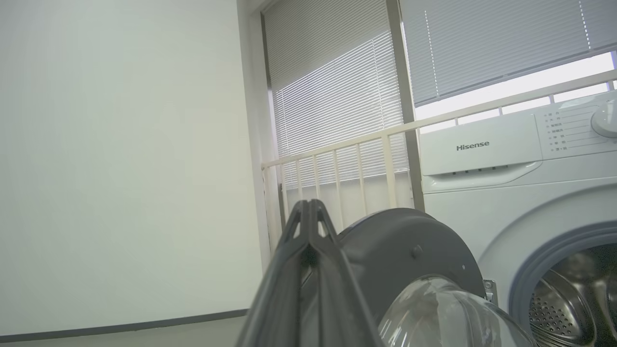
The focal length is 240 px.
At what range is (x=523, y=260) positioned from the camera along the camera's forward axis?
38.7cm

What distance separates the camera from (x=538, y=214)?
0.367 meters

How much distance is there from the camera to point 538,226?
0.370 metres

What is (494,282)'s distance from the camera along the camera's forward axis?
41.8cm
